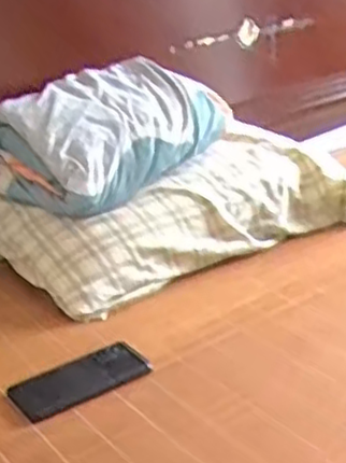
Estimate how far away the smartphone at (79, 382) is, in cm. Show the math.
Opposite edges: (15, 407), (141, 354)
Actual size across the view ≈ 16.2 cm
Size in pixels = sqrt((141 - 15)^2 + (407 - 354)^2) = 137 px
Focal length ≈ 770 px
Depth = focal length * actual size / size in pixels = 770 * 16.2 / 137 = 91.1 cm
